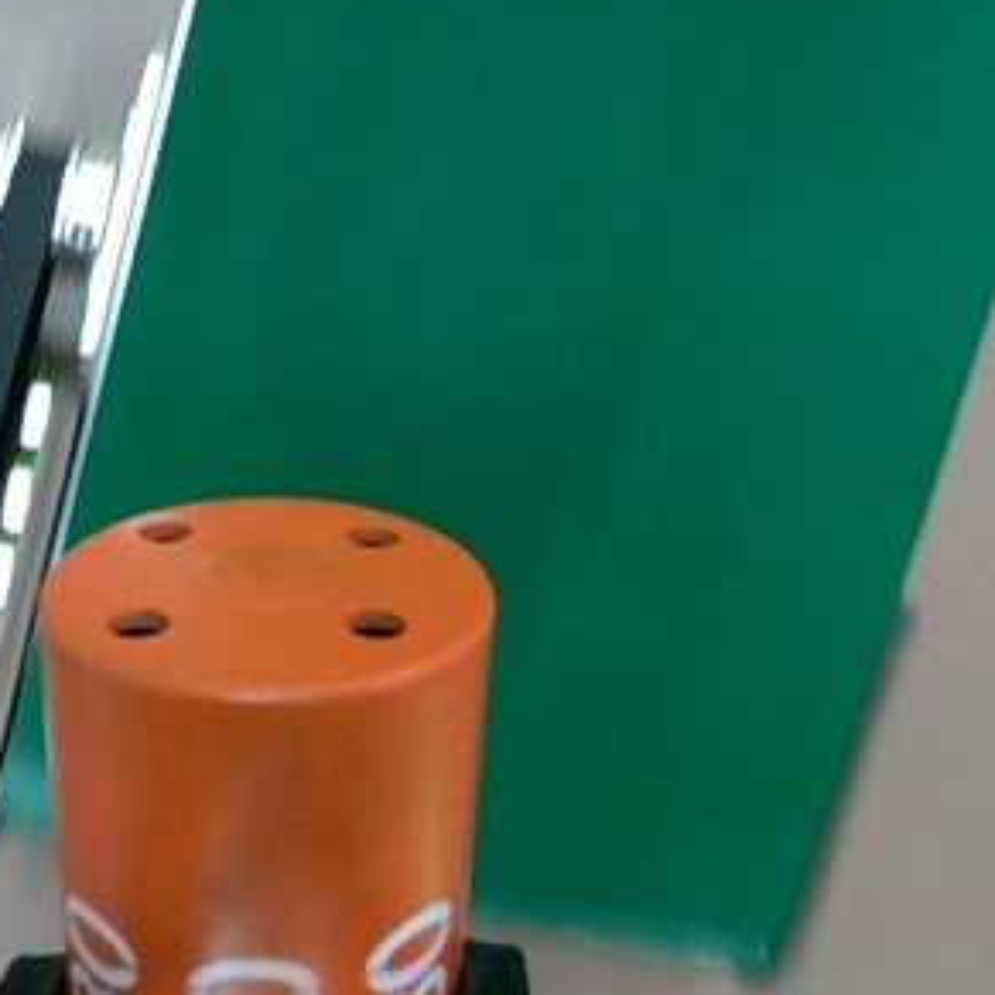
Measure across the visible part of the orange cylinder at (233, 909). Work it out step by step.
True size ≈ 3.9 cm
Edge pixels: (66, 909), (463, 909)
Size in pixels = 463 - 66 = 397 px
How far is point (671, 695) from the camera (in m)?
0.237
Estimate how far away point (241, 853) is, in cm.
11.6
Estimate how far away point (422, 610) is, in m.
0.126
